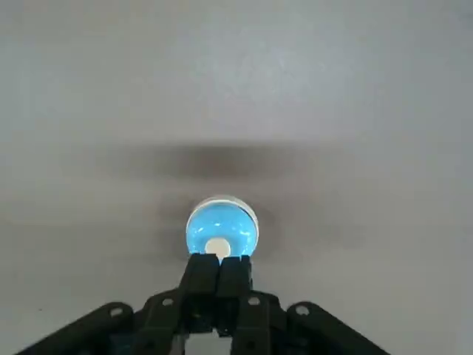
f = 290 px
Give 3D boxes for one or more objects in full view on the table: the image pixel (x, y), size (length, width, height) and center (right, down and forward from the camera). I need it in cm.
- blue and white jar: [223, 226]; [5.7, 3.9, 4.0]; [-1.1, 3.8, 23.5] cm

